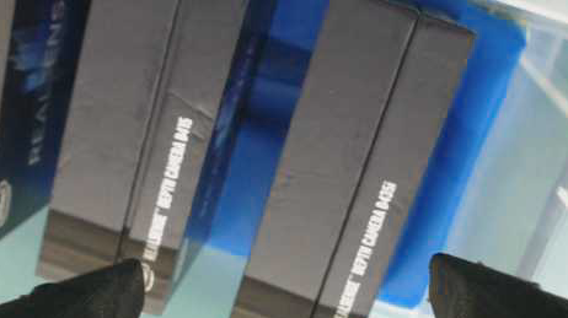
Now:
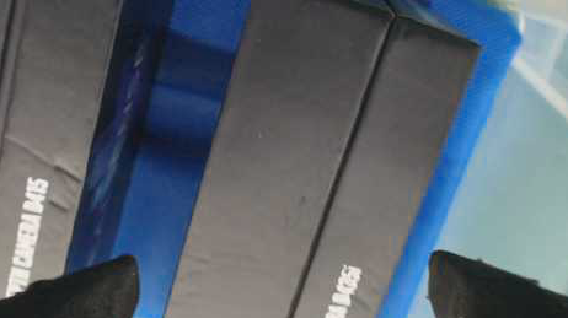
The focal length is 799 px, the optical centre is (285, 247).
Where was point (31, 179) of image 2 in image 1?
[181, 118]
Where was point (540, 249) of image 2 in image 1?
[524, 181]
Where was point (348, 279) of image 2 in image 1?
[387, 191]
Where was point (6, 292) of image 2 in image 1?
[159, 196]
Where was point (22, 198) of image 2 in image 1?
[174, 131]
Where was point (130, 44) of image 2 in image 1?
[247, 35]
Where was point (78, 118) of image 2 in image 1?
[214, 78]
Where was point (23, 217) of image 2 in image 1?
[174, 144]
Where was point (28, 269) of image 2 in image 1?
[175, 180]
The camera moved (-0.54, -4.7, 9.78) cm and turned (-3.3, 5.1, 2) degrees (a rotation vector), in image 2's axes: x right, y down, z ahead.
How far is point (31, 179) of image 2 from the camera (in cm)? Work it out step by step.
In image 1: (181, 118)
Lens distortion: small
With the camera's turn undone = (181, 118) rotated by (3.3, -5.1, -2) degrees = (101, 73)
Shift in y = 73 - 179 = -106 px
Pixels from centre = 73 - 247 = -174 px
Depth = (focal length * move down - pixels from centre * move ahead) / shift = (799 * (-4.7) - (-174) * 9.78) / (-106) = (-3755.3 - (-1701.72)) / (-106) = -2053.58 / (-106) = 19.4 cm
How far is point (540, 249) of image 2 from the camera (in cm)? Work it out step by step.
In image 1: (524, 181)
Lens distortion: small
With the camera's turn undone = (524, 181) rotated by (3.3, -5.1, -2) degrees = (446, 129)
Shift in y = 129 - 249 = -120 px
Pixels from centre = 129 - 247 = -118 px
Depth = (focal length * move down - pixels from centre * move ahead) / shift = (799 * (-4.7) - (-118) * 9.78) / (-120) = (-3755.3 - (-1154.04)) / (-120) = -2601.26 / (-120) = 21.7 cm
